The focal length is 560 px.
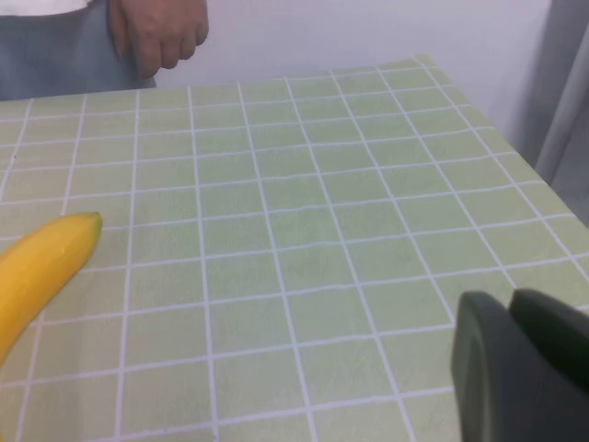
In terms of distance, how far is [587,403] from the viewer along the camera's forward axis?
0.073m

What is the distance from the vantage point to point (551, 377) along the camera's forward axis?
8.2 centimetres

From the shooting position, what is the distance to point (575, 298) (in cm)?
39.8

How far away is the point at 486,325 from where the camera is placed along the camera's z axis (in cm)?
9.9

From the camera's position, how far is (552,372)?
0.084 metres

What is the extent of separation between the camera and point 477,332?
99 millimetres

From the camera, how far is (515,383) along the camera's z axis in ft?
0.260

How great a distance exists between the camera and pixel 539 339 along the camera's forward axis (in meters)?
0.096

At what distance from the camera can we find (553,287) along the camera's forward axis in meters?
0.406
